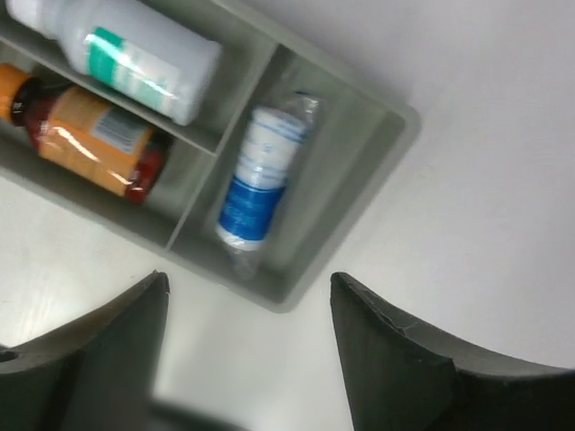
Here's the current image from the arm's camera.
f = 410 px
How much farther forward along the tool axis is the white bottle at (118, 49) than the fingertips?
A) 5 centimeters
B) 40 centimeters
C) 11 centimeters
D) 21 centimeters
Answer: C
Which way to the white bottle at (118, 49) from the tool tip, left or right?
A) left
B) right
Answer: A
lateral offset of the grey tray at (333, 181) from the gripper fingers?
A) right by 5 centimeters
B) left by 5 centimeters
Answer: A
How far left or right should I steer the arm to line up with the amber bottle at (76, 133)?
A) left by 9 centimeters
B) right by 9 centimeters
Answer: A
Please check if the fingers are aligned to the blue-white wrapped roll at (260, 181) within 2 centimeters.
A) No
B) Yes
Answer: A
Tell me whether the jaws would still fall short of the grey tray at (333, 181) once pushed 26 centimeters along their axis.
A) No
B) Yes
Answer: A
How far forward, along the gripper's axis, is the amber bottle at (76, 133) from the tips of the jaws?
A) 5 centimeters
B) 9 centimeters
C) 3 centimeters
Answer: B
